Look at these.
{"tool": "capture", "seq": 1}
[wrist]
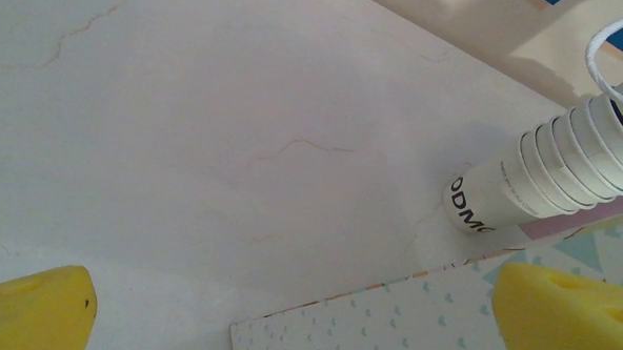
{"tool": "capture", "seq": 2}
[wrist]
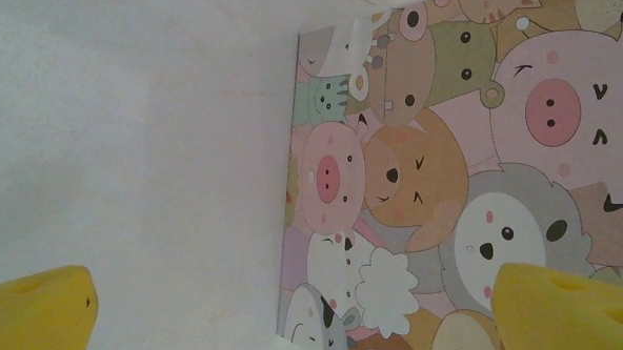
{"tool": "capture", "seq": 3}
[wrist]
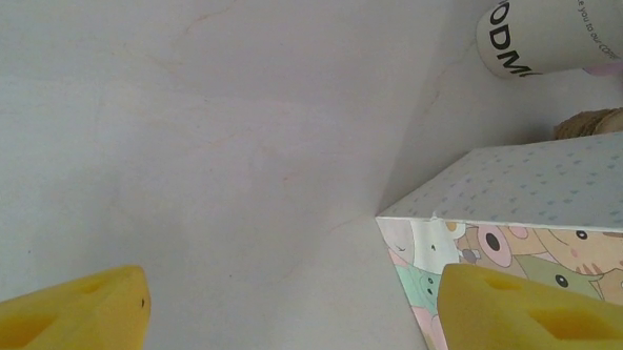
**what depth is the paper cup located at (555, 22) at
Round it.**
28 cm

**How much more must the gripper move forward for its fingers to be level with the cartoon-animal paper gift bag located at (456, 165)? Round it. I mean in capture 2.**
10 cm

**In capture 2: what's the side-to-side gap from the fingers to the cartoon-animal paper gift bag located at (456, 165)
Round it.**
right 8 cm

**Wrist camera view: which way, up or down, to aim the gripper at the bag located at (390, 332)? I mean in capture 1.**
down

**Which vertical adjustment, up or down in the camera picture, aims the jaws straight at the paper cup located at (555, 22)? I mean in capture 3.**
up

